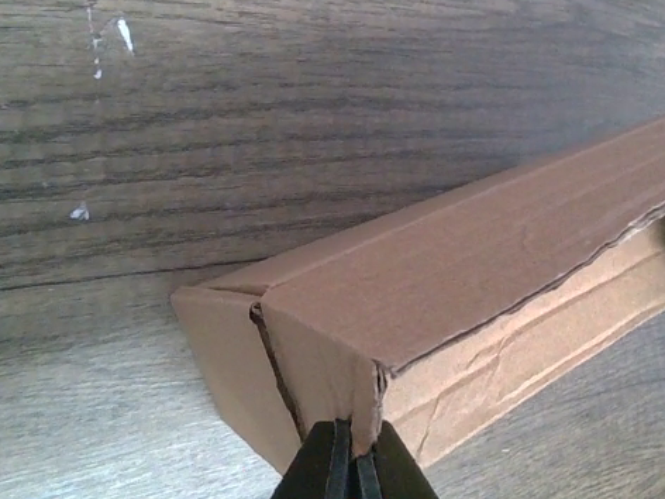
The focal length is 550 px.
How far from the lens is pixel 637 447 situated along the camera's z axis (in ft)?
0.98

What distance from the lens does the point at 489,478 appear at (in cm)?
25.0

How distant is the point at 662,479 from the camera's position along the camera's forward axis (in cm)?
30.6

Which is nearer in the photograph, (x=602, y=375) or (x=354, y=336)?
(x=354, y=336)

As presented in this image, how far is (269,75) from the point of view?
0.705 feet

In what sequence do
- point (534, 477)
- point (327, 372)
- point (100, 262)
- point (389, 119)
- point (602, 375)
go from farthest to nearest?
1. point (602, 375)
2. point (534, 477)
3. point (389, 119)
4. point (100, 262)
5. point (327, 372)

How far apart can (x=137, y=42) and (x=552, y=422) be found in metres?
0.25

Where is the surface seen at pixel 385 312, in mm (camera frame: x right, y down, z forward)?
(9, 10, 92)

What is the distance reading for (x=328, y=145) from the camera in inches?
8.83

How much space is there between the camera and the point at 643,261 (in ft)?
0.53

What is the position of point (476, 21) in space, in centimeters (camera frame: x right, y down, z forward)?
(7.0, -11.0, 26.5)

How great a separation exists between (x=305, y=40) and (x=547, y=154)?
0.14 m

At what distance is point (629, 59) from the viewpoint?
31.6 centimetres

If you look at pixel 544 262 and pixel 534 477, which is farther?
pixel 534 477

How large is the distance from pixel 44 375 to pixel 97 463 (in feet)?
0.11

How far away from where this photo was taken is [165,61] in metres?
0.20

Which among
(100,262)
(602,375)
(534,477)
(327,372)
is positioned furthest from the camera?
(602,375)

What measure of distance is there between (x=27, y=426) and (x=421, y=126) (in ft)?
0.62

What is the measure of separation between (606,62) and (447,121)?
126 millimetres

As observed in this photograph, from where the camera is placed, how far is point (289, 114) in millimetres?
218

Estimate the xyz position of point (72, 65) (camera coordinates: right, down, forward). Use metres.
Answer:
(-0.086, -0.061, 0.184)

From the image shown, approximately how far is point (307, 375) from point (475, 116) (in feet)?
0.64

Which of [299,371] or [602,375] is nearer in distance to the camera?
[299,371]
